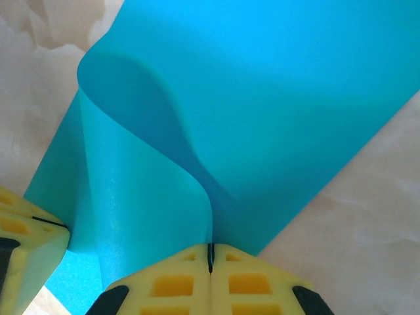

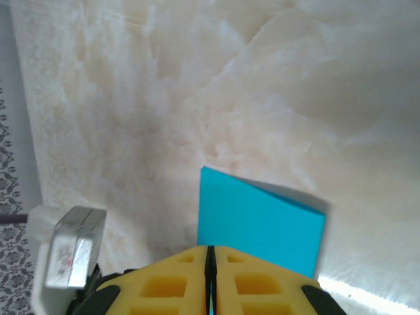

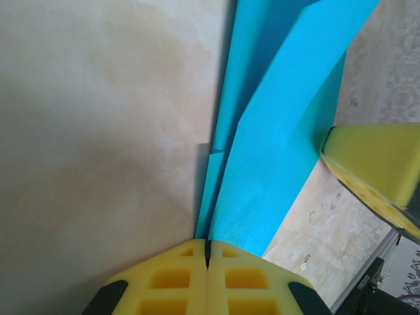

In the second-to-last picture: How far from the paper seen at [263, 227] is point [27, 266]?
27.3 in
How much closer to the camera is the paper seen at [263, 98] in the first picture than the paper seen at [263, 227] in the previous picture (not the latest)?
3.1 in
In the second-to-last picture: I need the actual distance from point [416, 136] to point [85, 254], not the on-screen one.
7.0 in
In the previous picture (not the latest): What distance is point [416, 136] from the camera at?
4.0 in
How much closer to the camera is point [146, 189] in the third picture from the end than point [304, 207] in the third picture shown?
2.2 in
